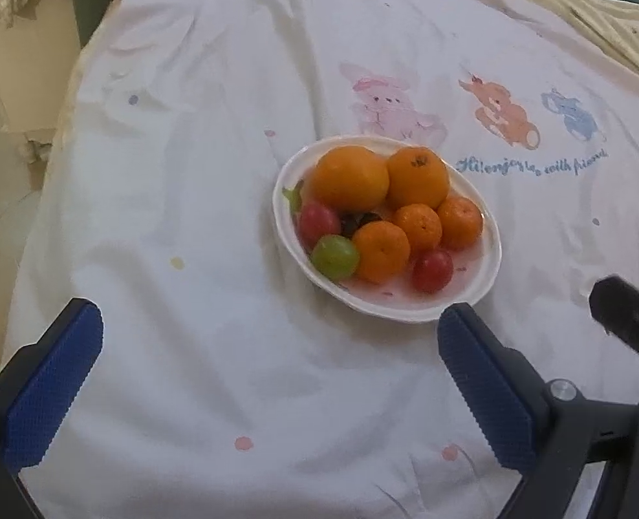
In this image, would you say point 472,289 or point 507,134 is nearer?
point 472,289

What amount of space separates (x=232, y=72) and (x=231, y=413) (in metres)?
0.352

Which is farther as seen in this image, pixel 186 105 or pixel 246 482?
pixel 186 105

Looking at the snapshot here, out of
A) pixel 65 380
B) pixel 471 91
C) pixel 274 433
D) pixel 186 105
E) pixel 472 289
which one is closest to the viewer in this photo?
pixel 65 380

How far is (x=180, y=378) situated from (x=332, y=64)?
1.331 feet

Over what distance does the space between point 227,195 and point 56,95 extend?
72.1cm

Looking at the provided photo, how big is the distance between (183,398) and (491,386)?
0.598 feet

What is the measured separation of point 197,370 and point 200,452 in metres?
0.051

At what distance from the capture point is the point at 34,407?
0.065 meters

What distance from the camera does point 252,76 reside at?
0.406 metres

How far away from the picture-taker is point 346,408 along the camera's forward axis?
24.1 cm

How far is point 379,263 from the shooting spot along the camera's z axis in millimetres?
285

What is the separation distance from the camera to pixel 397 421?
0.241 metres

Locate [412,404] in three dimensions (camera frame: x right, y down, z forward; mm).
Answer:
(63, 98, 250)

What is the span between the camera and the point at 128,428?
19.3 cm

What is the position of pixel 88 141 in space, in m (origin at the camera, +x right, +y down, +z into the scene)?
(-0.208, -0.101, 0.304)

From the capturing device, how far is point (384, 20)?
557 millimetres

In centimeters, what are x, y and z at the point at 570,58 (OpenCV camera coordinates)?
(55.9, -39.3, 65.4)

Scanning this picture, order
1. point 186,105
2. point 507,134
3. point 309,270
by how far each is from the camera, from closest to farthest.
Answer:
point 309,270, point 186,105, point 507,134

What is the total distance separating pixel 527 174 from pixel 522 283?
157 mm

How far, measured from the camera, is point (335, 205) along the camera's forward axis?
31.5cm

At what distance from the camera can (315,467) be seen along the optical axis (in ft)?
0.689

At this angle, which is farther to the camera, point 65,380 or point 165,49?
point 165,49
